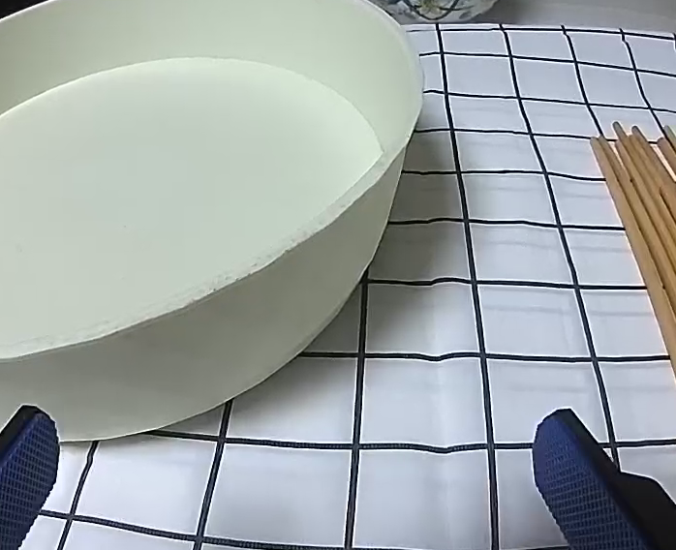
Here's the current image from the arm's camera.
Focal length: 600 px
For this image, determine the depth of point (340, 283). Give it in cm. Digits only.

19.2

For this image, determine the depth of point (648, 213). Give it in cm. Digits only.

27.6

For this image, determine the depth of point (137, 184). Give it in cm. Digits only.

26.6

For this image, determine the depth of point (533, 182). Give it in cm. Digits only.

29.5

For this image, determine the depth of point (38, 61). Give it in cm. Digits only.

32.4

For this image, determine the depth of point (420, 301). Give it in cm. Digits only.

24.3

